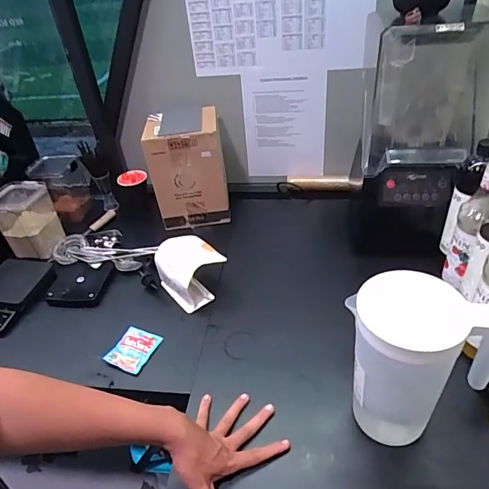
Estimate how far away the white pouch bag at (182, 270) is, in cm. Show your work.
Edges: (160, 244), (214, 299)
Physical span ≈ 16.3 cm
Span in pixels = √((214 - 160)² + (299 - 244)²) = 77 px
Focal length ≈ 410 px
Distance from the camera = focal length × physical span / span in pixels = 410 × 16.3 / 77 = 86.8 cm
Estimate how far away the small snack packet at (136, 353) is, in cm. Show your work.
Edges: (146, 331), (119, 369)
Physical span ≈ 8.7 cm
Span in pixels = √((146 - 119)² + (369 - 331)²) = 47 px
Distance from the camera = focal length × physical span / span in pixels = 410 × 8.7 / 47 = 75.9 cm
